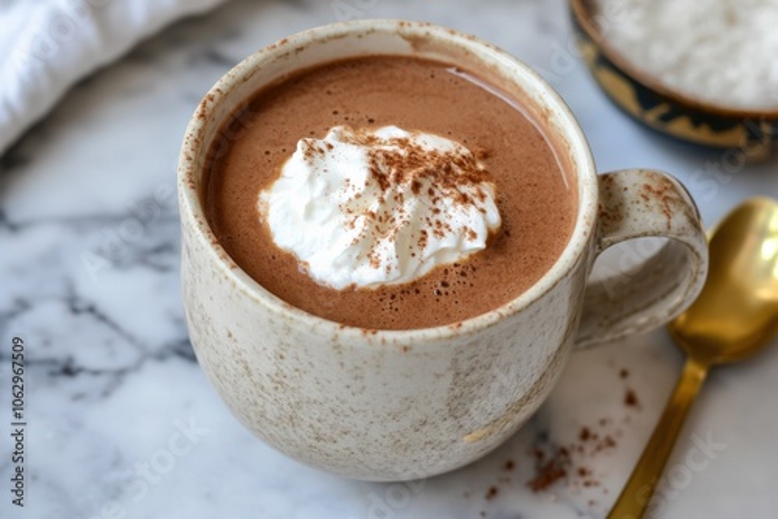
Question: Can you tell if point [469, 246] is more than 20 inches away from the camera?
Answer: Nope

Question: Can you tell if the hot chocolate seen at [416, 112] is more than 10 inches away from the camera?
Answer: Yep

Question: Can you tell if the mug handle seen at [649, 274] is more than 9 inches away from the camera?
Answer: Yep

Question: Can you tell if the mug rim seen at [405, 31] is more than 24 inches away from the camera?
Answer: Nope

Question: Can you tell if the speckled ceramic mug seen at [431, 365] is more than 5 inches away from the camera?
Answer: Yep

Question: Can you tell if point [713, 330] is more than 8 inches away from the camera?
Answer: Yep

